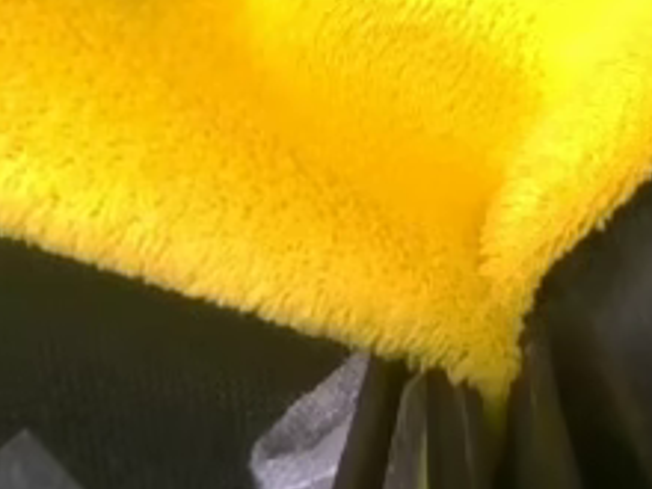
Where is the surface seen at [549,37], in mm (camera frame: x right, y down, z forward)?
(31, -29, 135)

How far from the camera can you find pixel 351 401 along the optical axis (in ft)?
0.50

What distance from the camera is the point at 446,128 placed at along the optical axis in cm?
13.5

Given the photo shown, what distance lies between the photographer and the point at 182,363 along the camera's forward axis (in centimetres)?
15.8

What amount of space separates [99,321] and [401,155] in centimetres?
5.9

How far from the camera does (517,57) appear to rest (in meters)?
0.14

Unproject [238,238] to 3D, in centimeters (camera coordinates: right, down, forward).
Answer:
(-1.1, -0.1, 12.5)

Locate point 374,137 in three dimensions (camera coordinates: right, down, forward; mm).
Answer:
(7, -14, 134)

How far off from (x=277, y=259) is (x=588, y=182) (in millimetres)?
42

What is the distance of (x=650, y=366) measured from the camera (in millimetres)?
142

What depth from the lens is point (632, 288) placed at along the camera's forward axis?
0.467 ft

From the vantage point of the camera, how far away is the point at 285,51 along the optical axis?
13.8cm

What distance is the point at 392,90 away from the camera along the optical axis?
0.14m

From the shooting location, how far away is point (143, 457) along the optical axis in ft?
0.53
